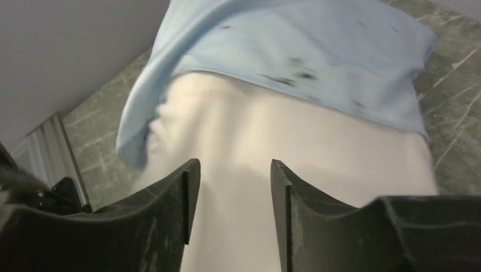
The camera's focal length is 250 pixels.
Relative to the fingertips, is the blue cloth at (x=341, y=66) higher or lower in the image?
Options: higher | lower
higher
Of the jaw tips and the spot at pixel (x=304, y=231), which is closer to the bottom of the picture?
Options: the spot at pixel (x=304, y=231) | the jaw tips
the spot at pixel (x=304, y=231)
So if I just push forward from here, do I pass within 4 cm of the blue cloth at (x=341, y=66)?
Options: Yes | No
No
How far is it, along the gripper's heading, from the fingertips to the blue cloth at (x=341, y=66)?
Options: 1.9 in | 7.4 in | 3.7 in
3.7 in
